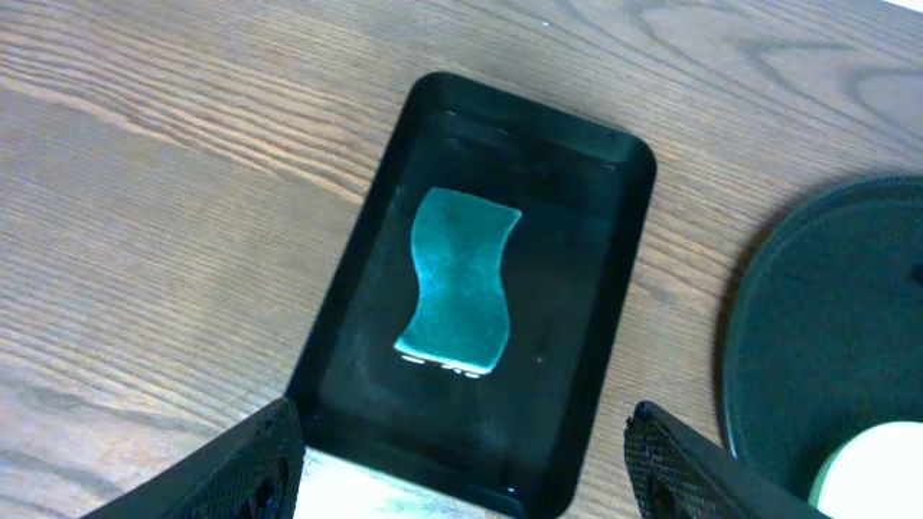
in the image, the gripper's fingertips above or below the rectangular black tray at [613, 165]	below
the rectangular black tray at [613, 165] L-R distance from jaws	0.116 m to the right
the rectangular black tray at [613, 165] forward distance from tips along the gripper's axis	0.290 m
